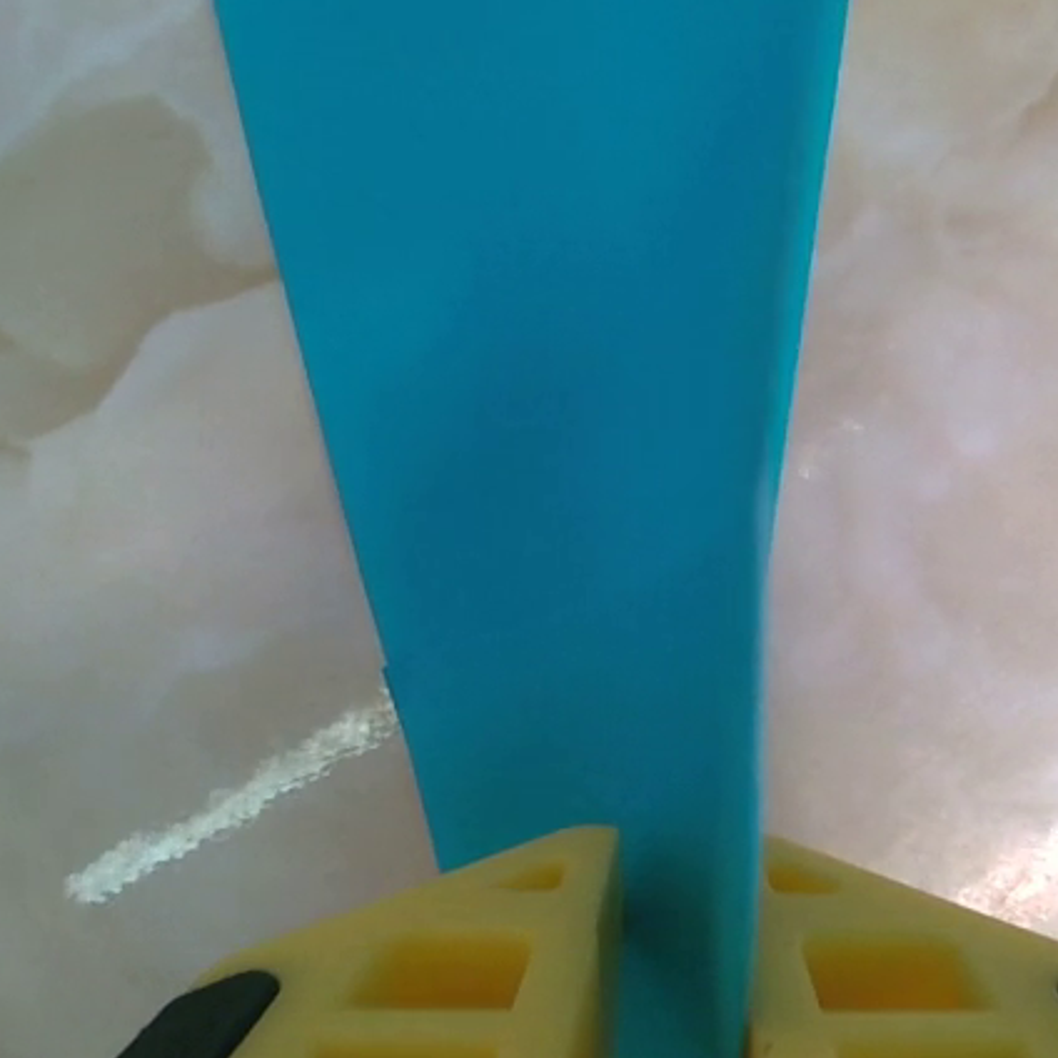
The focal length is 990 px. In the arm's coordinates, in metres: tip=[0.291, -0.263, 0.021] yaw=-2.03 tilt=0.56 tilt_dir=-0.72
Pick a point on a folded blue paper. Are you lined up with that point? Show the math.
Folded blue paper: pixel (557, 333)
Spot straight below the gripper: (664, 864)
Offset right in the image ≈ -0.012 m
Offset up in the image ≈ 0.053 m
Image right, in the arm's axes = (cos(yaw), sin(yaw)) = (cos(-2.03), sin(-2.03)) = (-0.443, -0.896)
Image up, in the arm's axes = (-sin(yaw), cos(yaw)) = (0.896, -0.443)
Move = offset right × image right + offset up × image up = -0.012 × (-0.443, -0.896) + 0.053 × (0.896, -0.443) = (0.053, -0.013) m
New position = tip + move = (0.291, -0.263) + (0.053, -0.013) = (0.344, -0.276) m
Distance to move = √(0.053² + (-0.013)²) = 0.055 m
Lined up (within 0.02 m)? 0.055 ≥ 0.02, so no
